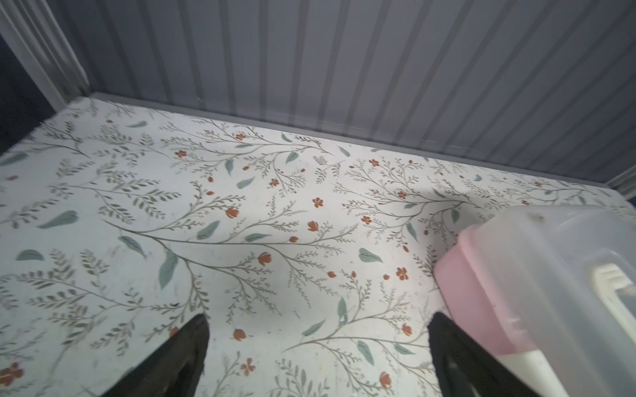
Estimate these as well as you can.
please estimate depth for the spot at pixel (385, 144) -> approximately 45.0 centimetres
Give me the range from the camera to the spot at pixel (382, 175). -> approximately 39.2 centimetres
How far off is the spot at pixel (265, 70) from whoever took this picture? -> approximately 38.2 centimetres
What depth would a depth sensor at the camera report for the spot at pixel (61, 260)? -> approximately 21.9 centimetres
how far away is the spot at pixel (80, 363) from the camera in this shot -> approximately 17.9 centimetres
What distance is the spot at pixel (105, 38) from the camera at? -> approximately 34.8 centimetres
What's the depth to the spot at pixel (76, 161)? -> approximately 28.9 centimetres
